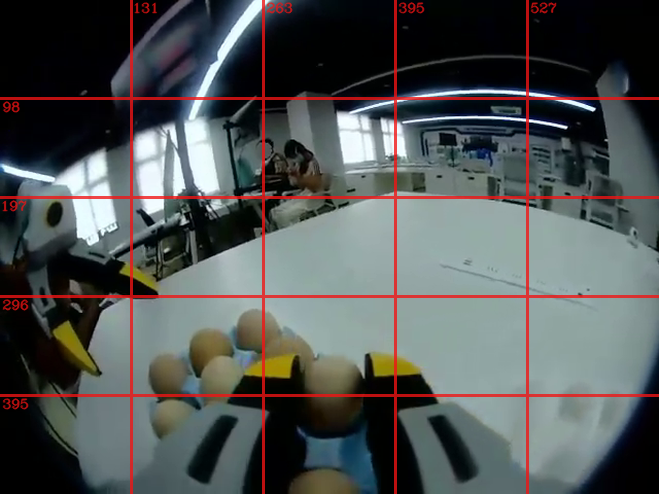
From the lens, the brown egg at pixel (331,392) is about 0.3 feet away.
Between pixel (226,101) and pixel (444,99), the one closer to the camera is pixel (226,101).
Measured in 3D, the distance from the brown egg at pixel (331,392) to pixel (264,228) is 7.5 feet.
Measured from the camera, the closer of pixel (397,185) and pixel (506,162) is pixel (506,162).
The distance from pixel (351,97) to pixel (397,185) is 9.3 feet.
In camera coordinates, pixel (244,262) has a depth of 1.4 feet.
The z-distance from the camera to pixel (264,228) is 7.3 feet.
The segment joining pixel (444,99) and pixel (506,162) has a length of 13.8 feet.
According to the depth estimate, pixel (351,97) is 13.4 feet from the camera.
